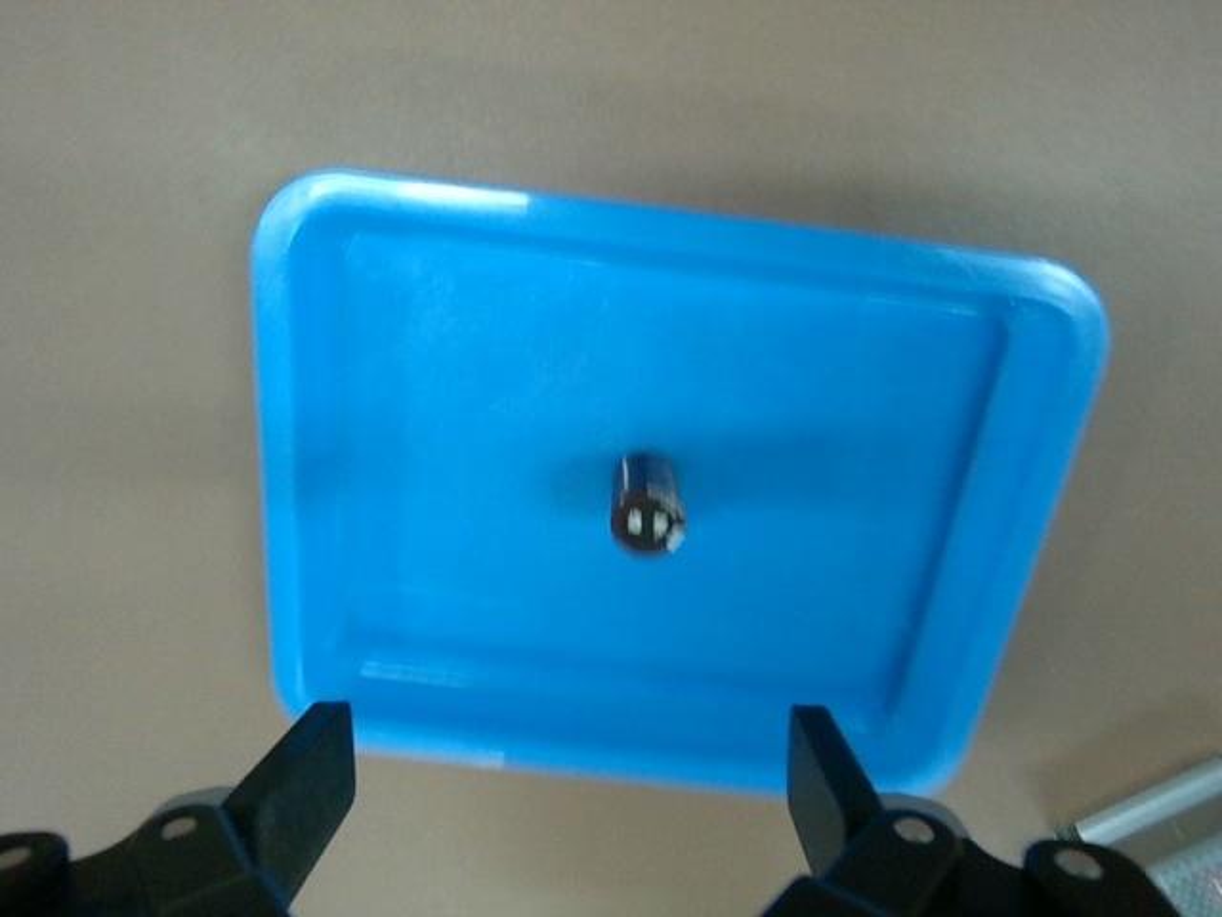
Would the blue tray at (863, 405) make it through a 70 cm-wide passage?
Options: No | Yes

Yes

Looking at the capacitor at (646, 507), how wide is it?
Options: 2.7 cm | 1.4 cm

2.7 cm

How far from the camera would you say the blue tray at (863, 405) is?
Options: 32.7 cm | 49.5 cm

32.7 cm

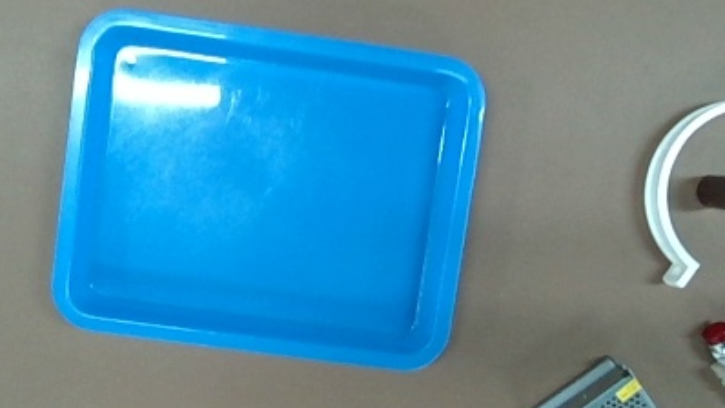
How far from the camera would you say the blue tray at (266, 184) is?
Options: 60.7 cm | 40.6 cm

60.7 cm

